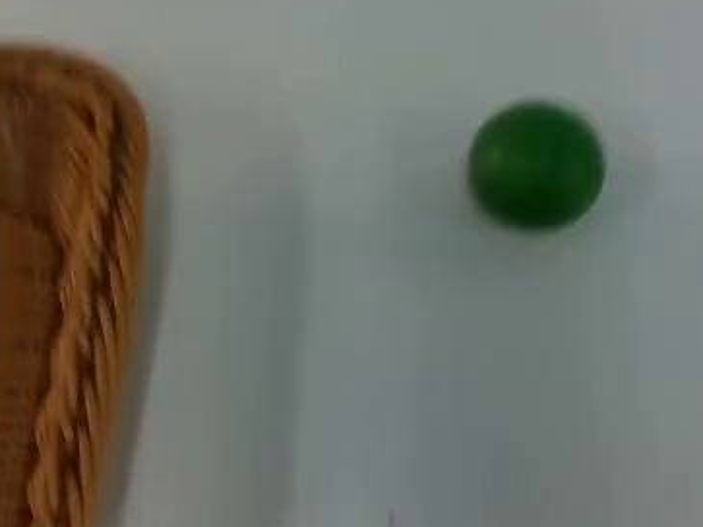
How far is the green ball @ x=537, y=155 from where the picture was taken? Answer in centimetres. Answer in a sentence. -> From the viewpoint of this photo, the green ball @ x=537, y=155 is 37.7 centimetres away.
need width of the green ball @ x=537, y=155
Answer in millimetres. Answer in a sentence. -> From the image, the width of the green ball @ x=537, y=155 is estimated at 43 millimetres.
